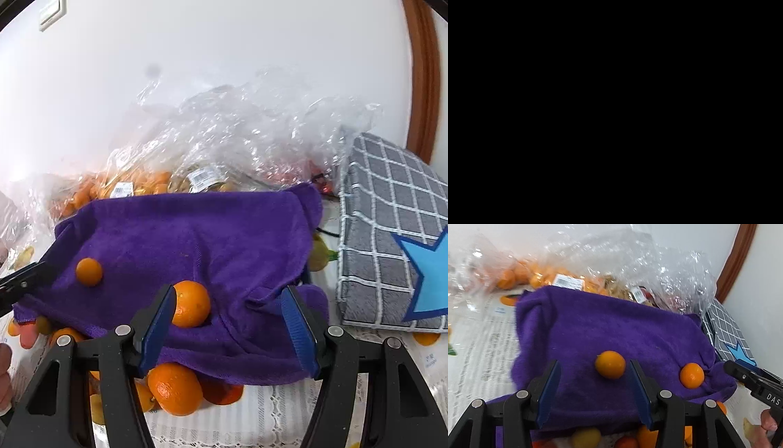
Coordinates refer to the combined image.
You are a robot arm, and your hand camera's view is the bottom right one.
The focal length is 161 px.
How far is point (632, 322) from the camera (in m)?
0.30
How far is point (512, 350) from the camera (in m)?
0.18
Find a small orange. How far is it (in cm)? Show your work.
Pixel: (610, 364)
Edge pixels: (605, 378), (614, 351)
Size in pixels = sqrt((614 - 605)**2 + (378 - 351)**2) = 28 px
True size ~ 3.2 cm
Distance = focal length * true size / size in pixels = 161 * 3.2 / 28 = 18.4 cm
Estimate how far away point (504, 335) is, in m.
0.19
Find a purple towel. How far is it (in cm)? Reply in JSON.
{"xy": [610, 329], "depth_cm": 26.2}
